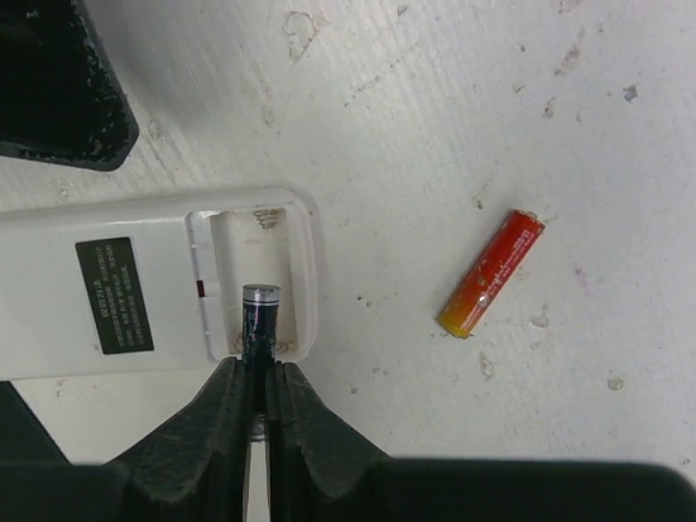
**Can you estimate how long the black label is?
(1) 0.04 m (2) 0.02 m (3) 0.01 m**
(1) 0.04 m

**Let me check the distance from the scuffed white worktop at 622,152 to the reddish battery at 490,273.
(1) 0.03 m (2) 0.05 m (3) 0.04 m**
(2) 0.05 m

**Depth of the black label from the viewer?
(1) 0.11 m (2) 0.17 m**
(2) 0.17 m

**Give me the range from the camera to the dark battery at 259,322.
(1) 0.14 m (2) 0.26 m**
(1) 0.14 m

